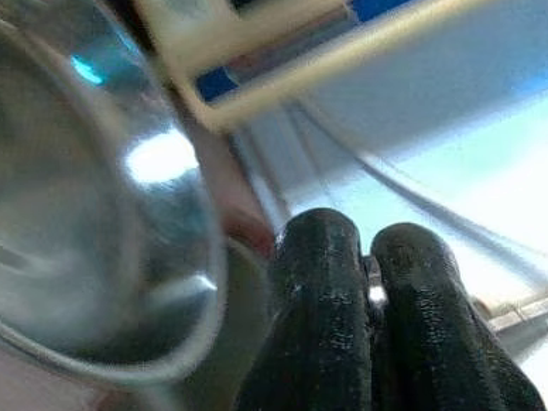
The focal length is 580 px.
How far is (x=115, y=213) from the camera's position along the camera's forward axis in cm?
22.7

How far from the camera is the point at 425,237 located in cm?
9.1

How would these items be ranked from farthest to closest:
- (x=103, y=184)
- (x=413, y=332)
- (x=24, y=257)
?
(x=103, y=184) → (x=24, y=257) → (x=413, y=332)

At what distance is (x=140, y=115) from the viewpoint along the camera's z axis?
0.816 feet

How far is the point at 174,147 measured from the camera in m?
0.257

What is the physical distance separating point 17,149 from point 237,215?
182 mm

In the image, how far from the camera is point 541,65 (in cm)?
42.6

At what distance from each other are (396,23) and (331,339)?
23.7 cm

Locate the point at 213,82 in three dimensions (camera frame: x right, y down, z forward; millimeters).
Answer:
(-31, -63, 296)

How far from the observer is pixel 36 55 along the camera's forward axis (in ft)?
0.700

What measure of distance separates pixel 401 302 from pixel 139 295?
0.532ft

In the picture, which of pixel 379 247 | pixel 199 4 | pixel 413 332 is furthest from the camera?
pixel 199 4

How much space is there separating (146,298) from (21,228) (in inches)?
2.17

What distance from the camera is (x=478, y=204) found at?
46.9 centimetres

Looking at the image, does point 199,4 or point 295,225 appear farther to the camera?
point 199,4

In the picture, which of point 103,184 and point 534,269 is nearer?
point 103,184

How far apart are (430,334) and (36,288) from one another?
0.146 meters

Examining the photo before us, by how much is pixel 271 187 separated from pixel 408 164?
0.119 meters

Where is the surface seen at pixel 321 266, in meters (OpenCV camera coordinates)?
(0.007, 0.009, 0.081)

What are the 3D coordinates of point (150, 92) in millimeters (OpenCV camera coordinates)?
(-53, -48, 250)

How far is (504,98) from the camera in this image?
0.438 metres

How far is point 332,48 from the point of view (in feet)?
0.921

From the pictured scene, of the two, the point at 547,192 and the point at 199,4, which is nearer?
the point at 199,4
